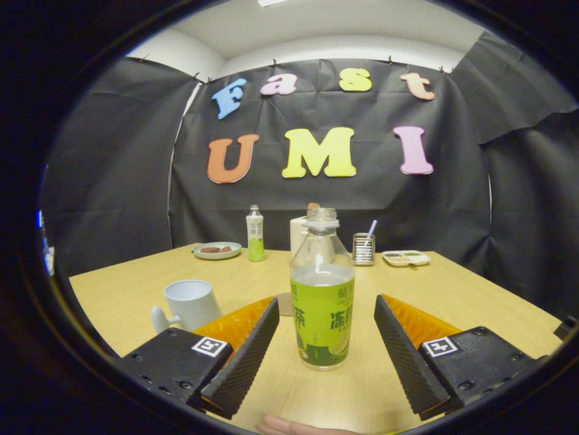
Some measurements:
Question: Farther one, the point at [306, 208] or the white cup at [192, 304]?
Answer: For the point at [306, 208] versus the white cup at [192, 304], the deeper object is the point at [306, 208].

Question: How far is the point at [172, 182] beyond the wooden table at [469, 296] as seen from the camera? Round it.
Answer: The front-to-back separation from the wooden table at [469, 296] back to the point at [172, 182] is 84 centimeters.

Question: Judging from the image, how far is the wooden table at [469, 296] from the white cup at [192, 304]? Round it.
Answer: In the real scene, the wooden table at [469, 296] and the white cup at [192, 304] are separated by 49 centimeters, point to point.

